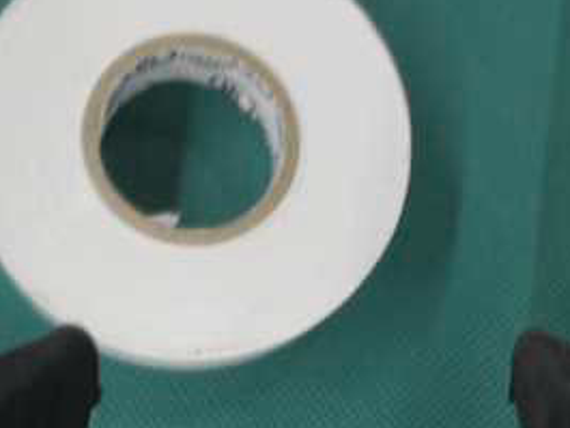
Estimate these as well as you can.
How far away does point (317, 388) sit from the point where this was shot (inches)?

about 9.8 in

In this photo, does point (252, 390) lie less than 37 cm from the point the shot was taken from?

yes

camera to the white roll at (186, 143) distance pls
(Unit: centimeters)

about 25.6 cm

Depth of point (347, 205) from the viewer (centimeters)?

about 24.0 cm

